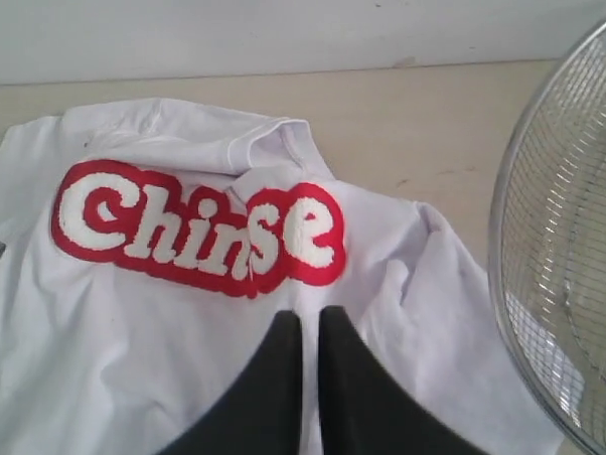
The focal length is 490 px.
Question: If I'm looking through this camera, how far away is the spot at column 81, row 19?
Answer: about 503 millimeters

Question: Order the spot at column 110, row 327 and the spot at column 134, row 446 by distance to the camera: which is closest?
Answer: the spot at column 134, row 446

Question: Depth reading at the spot at column 251, row 153?
Answer: about 388 millimeters

Question: What's the distance to the spot at column 368, row 132 from the camera position?
Answer: about 416 millimeters

Question: Work out how far the spot at column 330, row 245 is from the camera's viewpoint.
Answer: about 322 millimeters

